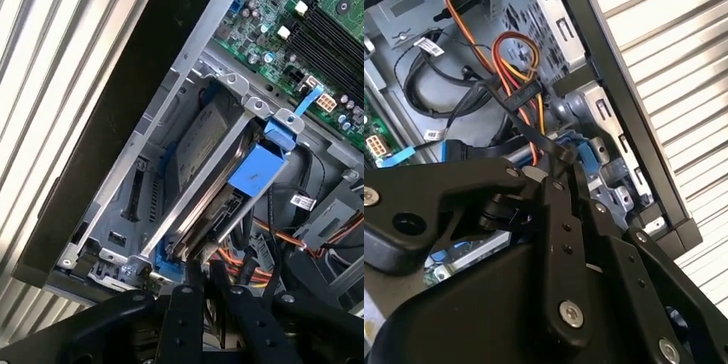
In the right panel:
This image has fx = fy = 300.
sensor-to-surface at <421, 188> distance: 8 centimeters
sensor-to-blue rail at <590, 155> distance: 18 centimeters
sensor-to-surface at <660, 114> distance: 37 centimeters
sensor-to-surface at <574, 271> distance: 8 centimeters
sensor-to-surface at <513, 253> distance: 8 centimeters
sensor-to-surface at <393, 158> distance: 28 centimeters
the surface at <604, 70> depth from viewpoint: 17 centimeters
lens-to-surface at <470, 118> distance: 32 centimeters
